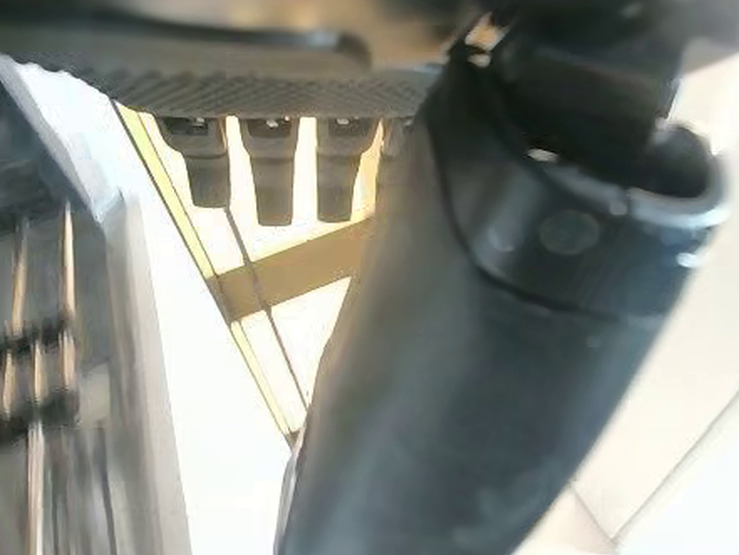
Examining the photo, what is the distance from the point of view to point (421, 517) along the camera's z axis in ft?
0.226

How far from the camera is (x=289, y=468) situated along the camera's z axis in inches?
3.33

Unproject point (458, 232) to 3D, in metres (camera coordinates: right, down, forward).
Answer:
(0.009, -0.004, 0.052)

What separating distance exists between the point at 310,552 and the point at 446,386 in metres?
0.039

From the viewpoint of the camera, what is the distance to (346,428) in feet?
0.222

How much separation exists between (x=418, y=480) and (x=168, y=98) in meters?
0.065

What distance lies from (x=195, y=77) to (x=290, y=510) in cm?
6.6

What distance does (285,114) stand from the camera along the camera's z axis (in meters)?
0.081

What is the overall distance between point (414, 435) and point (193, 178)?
0.107 meters

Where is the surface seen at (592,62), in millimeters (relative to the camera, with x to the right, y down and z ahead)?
(22, -22, 53)

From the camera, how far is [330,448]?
2.77 inches

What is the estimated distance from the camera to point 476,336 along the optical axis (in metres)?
0.056

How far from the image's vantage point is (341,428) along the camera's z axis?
0.224 ft

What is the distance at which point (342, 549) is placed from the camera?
0.075m

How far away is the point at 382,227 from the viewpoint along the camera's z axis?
0.197ft

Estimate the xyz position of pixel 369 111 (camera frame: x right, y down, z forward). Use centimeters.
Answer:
(0.0, -2.6, 8.1)

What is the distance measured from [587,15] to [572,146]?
0.013 meters
